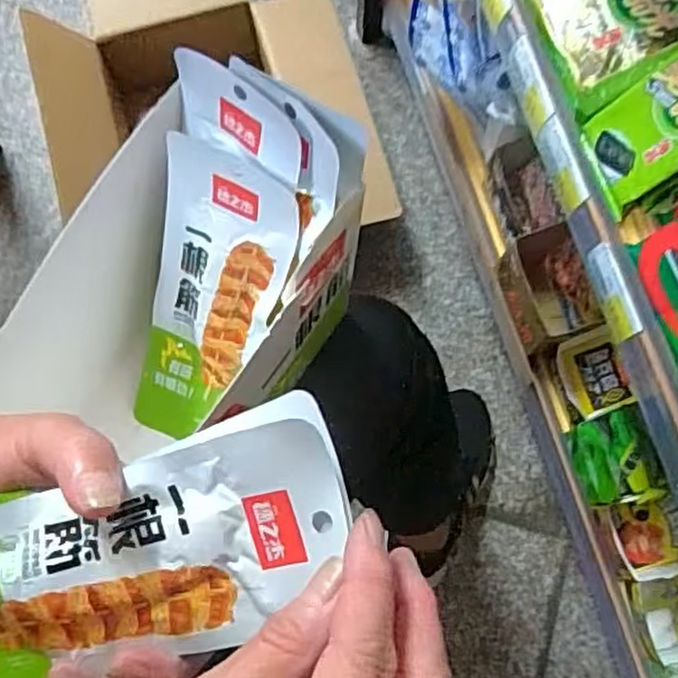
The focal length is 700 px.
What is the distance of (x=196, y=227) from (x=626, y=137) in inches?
14.26

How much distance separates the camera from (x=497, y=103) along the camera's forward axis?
79.0cm

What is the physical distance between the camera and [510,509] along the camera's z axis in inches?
34.47

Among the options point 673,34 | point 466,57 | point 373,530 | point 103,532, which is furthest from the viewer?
point 466,57

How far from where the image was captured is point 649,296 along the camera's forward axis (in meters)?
0.546

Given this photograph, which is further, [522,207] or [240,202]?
[522,207]

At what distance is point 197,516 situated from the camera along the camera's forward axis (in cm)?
23.5

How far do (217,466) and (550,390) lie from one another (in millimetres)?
630

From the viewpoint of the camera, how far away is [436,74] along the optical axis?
83.7 cm

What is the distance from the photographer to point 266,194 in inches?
14.08

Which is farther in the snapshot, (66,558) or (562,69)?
(562,69)

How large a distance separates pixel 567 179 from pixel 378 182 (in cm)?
35.9

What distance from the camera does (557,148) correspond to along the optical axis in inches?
24.41

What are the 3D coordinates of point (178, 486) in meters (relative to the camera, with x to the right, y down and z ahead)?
(-0.055, 0.051, 0.236)

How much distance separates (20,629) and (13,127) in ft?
3.233

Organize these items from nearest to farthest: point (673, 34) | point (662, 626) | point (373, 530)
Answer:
1. point (373, 530)
2. point (673, 34)
3. point (662, 626)

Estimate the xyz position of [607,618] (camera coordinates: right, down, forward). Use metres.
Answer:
(0.330, 0.344, 0.826)

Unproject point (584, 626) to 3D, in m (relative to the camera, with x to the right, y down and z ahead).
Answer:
(0.302, 0.355, 0.827)

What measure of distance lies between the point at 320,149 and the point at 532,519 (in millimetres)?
674

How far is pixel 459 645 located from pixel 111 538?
0.697 m

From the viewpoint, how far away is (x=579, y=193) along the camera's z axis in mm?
600

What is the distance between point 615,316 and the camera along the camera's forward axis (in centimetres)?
57.4

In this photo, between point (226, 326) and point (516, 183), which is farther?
point (516, 183)
